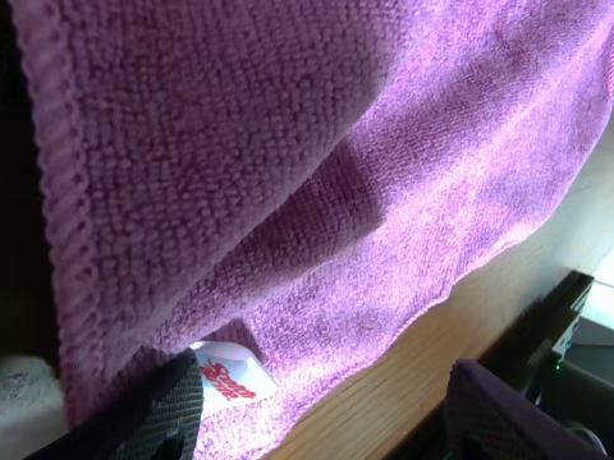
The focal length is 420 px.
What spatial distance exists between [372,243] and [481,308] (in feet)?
0.505

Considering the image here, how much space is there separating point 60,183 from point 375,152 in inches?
3.07

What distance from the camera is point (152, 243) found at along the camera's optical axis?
0.066 meters

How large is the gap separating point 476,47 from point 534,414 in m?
0.115

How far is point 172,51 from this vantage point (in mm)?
65

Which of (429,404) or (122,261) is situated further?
(429,404)

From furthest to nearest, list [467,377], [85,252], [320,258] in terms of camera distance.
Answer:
[320,258], [467,377], [85,252]

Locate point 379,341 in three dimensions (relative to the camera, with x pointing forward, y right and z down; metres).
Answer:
(0.156, 0.027, 0.042)

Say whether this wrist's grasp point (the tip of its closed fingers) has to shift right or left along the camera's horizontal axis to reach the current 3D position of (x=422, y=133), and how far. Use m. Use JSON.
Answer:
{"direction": "right", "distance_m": 0.033}

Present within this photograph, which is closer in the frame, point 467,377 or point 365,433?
point 467,377

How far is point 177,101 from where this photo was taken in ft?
0.217

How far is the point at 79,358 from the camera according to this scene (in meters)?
0.065

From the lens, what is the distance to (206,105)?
0.225 ft

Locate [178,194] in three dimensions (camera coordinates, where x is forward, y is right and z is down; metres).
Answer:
(0.068, -0.021, -0.006)

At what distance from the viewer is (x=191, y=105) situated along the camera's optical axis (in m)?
0.067

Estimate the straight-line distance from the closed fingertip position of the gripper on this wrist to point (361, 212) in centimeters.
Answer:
4.3

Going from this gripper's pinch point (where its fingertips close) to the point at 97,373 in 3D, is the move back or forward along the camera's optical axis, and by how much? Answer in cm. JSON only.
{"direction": "back", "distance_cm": 2.7}

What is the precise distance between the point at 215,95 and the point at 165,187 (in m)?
0.017

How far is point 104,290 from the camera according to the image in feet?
0.210

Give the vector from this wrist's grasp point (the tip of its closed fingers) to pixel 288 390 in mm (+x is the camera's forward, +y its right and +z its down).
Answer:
(29, -7, 14)

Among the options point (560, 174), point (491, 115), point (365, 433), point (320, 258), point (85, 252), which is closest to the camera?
point (85, 252)

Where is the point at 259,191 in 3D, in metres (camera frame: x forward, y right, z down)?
(0.076, -0.009, -0.007)

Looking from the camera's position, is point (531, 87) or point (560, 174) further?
point (560, 174)

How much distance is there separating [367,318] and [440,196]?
5.2 centimetres

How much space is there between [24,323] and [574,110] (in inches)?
10.43

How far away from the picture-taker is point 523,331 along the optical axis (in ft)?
1.159

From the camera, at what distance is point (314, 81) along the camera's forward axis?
0.078 m
